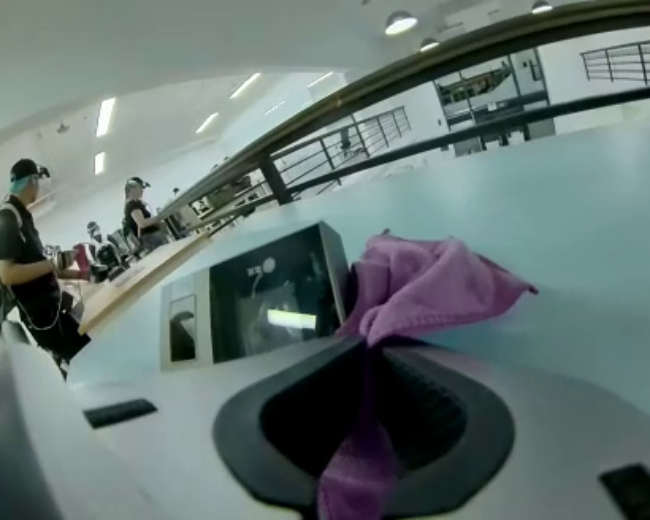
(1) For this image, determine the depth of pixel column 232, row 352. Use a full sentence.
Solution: Pixel column 232, row 352 lies at roughly 0.5 ft from the camera.
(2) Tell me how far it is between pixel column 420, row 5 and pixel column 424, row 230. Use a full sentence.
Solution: The distance of pixel column 420, row 5 from pixel column 424, row 230 is about 18.6 ft.
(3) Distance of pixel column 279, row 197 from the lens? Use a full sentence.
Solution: In this image, the depth of pixel column 279, row 197 is roughly 3.2 ft.
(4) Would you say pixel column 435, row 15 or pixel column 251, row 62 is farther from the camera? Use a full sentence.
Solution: As for pixel column 435, row 15 and pixel column 251, row 62, the farther away is pixel column 435, row 15.
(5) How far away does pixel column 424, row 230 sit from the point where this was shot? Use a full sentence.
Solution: Pixel column 424, row 230 appears at a camera distance of 1.0 ft.
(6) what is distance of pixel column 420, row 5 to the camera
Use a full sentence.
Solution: The distance between the camera and pixel column 420, row 5 comes out to 9.1 ft.
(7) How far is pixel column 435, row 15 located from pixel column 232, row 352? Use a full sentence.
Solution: The real-world distance between pixel column 435, row 15 and pixel column 232, row 352 is approximately 20.8 ft.
